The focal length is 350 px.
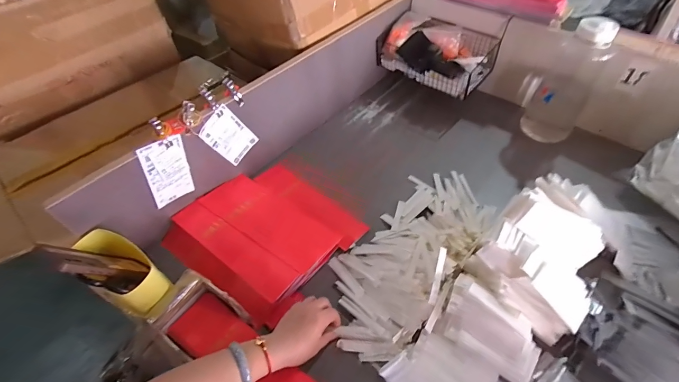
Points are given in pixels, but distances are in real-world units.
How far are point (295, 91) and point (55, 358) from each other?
127.5 cm

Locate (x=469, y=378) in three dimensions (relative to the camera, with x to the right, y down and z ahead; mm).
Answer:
(184, 265, 492)

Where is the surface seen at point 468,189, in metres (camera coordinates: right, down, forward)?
(0.278, -0.004, 0.749)

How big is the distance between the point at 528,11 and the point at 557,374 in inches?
29.36

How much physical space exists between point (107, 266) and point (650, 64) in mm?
1058

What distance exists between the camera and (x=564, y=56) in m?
0.72

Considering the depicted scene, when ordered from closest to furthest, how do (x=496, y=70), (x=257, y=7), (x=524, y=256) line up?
(x=524, y=256)
(x=257, y=7)
(x=496, y=70)

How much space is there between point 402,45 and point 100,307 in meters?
1.31

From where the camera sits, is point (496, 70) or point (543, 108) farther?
point (496, 70)

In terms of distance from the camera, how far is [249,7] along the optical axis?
796mm

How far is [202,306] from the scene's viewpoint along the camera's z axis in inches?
23.34

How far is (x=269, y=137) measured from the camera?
77.6 centimetres

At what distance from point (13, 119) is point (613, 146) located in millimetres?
1418

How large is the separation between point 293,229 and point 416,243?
230 mm

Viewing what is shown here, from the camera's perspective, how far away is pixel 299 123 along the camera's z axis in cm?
81.2

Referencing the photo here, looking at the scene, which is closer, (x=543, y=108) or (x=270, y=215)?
(x=270, y=215)

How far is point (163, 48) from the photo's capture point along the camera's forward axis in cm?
94.7

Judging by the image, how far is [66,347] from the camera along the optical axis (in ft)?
3.98

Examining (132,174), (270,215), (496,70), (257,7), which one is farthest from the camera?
(496,70)

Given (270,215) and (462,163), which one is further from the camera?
(462,163)

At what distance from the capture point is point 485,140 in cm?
85.6

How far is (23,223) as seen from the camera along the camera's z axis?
786mm

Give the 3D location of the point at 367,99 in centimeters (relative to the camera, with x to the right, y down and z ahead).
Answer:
(7.7, -25.4, 96.8)
